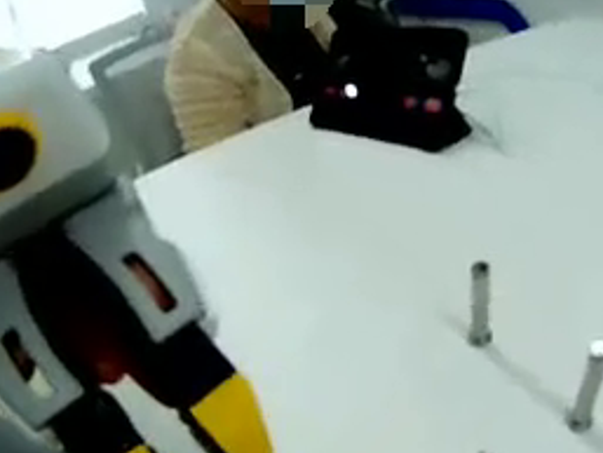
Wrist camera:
Question: How far into the scene is pixel (446, 409), counting from the camera?
Answer: 258mm

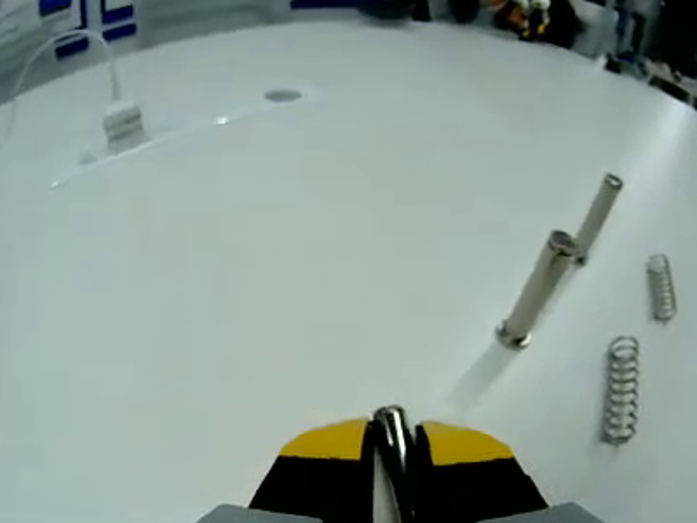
Question: How far into the scene is pixel (577, 429), counting from the camera?
Answer: 117mm

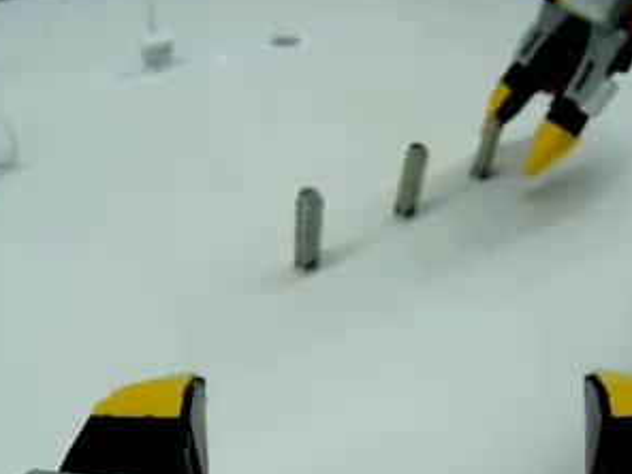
Question: How far into the scene is pixel (16, 1), counting from the camera?
Answer: 713mm

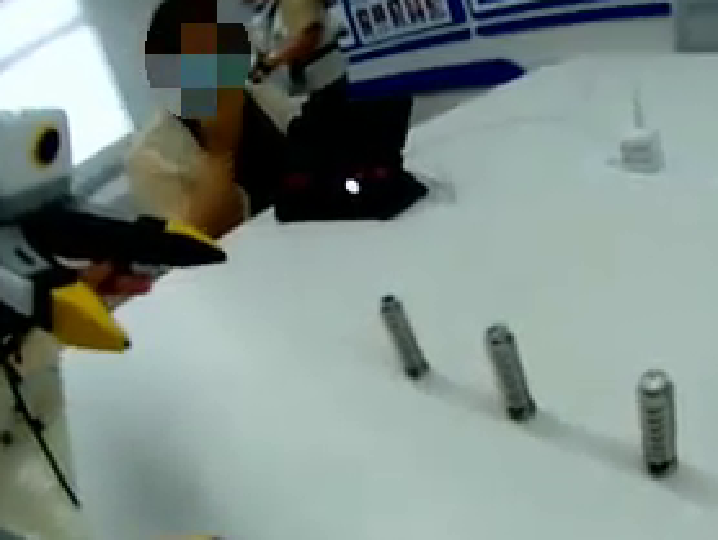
Question: How far into the scene is pixel (171, 127), counting from the camera?
Answer: 930mm

